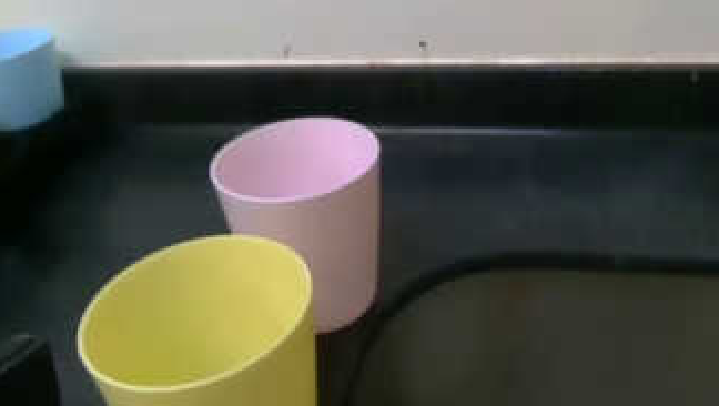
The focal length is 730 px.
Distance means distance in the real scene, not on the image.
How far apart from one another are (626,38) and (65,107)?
381mm

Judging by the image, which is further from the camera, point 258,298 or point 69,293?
point 69,293

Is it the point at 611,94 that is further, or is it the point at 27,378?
the point at 611,94

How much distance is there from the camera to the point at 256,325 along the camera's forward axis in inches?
11.03

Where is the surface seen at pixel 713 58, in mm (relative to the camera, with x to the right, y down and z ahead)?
(222, -90, 434)

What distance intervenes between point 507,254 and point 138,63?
316 millimetres

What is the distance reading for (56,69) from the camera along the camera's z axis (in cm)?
51.3

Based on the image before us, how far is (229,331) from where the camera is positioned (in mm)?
283

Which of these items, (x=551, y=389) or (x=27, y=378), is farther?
(x=551, y=389)

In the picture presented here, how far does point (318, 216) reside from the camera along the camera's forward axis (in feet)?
0.995

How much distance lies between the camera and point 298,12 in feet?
1.596

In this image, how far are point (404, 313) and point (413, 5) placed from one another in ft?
0.697

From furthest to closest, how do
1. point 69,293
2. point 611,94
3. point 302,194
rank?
point 611,94
point 69,293
point 302,194

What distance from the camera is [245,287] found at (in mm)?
276

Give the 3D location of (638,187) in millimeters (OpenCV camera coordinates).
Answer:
(161, -9, 409)

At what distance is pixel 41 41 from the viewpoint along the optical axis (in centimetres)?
52.3

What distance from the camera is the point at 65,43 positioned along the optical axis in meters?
0.544

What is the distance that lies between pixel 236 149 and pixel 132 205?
15.8 centimetres

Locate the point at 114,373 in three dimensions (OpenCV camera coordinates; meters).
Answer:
(-0.078, 0.054, 0.246)

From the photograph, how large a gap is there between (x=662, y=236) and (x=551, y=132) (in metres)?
0.124

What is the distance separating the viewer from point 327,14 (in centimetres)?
48.3

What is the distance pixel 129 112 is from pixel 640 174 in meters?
0.361

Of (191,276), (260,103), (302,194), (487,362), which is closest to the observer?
(191,276)
